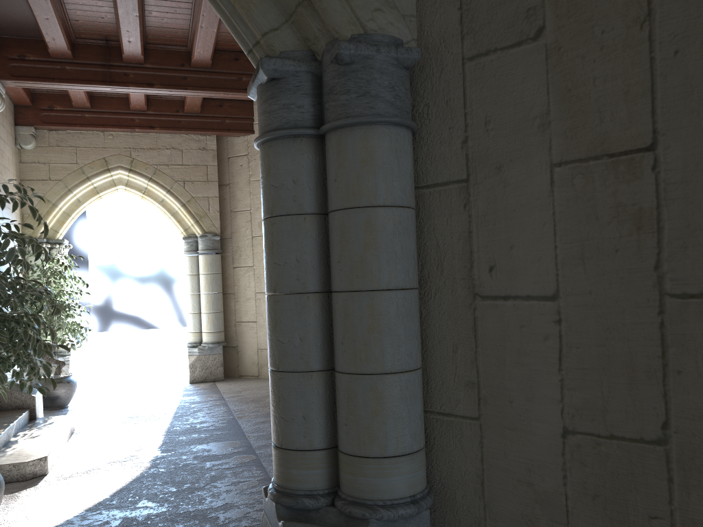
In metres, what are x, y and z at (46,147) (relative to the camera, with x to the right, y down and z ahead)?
(-3.37, -1.60, 6.71)

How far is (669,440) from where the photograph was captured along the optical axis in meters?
1.38

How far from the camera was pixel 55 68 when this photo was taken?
17.3 ft

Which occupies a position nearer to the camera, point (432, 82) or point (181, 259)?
point (432, 82)

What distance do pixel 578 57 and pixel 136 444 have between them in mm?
3904

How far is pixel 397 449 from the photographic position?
169 cm

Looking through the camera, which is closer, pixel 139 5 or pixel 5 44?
pixel 139 5

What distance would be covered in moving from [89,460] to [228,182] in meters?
4.26

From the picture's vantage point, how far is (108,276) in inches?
340

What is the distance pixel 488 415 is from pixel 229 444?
290 centimetres

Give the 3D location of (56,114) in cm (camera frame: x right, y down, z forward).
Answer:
(-321, -194, 663)

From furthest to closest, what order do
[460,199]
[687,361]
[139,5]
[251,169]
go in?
1. [251,169]
2. [139,5]
3. [460,199]
4. [687,361]

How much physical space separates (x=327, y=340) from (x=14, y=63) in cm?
485

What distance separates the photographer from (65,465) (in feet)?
12.8

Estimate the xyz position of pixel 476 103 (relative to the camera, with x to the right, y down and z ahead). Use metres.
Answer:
(0.35, -0.53, 1.70)

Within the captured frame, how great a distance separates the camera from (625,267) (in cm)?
143

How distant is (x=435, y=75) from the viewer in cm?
179

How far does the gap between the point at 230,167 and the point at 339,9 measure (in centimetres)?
600

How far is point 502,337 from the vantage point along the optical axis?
1.67m

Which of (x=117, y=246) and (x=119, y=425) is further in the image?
(x=117, y=246)

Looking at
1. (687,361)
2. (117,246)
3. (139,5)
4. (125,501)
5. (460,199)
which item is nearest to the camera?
(687,361)

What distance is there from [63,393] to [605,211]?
18.5 ft

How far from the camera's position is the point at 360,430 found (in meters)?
1.70
